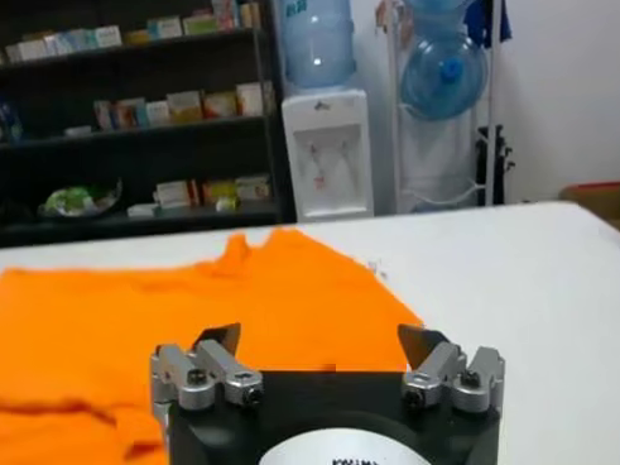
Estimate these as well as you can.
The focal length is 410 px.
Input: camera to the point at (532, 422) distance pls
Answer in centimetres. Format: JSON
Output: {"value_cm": 24.9}
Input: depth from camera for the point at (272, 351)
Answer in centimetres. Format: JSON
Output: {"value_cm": 33.0}
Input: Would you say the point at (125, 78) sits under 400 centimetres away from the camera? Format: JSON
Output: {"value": true}
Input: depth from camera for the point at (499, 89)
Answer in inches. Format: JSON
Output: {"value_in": 68.6}
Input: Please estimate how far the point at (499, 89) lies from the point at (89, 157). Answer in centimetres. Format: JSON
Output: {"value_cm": 190.4}
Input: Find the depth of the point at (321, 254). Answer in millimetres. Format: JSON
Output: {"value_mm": 472}
